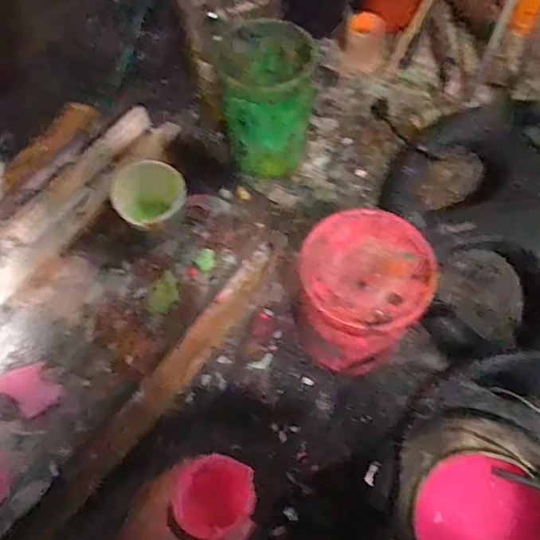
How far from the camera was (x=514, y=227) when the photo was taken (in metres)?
0.670

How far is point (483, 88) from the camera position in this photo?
0.853 meters

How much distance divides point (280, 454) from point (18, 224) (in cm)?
46.8

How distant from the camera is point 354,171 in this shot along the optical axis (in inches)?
30.76

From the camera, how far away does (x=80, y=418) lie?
0.597m

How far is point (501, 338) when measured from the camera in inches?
26.27

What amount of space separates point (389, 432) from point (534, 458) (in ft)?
0.553

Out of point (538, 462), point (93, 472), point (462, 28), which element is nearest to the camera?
point (538, 462)

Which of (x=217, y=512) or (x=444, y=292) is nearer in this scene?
(x=217, y=512)

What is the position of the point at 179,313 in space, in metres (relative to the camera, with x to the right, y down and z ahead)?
(-0.119, 0.057, 0.658)

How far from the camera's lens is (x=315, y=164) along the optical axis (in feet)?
2.590

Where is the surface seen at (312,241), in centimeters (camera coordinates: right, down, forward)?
(4.4, -2.9, 51.0)

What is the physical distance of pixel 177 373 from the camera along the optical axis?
634 millimetres

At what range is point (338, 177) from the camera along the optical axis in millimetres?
781

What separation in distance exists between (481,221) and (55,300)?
1.924 feet

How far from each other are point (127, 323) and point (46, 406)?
0.134 m

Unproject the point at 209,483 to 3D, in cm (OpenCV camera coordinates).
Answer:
(-5.9, 21.0, 49.1)

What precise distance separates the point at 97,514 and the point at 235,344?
0.826 feet

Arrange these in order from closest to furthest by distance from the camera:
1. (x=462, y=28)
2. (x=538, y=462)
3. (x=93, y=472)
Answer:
(x=538, y=462)
(x=93, y=472)
(x=462, y=28)

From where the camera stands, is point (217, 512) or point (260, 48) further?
point (260, 48)

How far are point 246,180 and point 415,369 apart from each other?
36.7 centimetres

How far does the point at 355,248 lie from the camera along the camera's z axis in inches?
20.05

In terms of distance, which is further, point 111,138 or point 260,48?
point 111,138
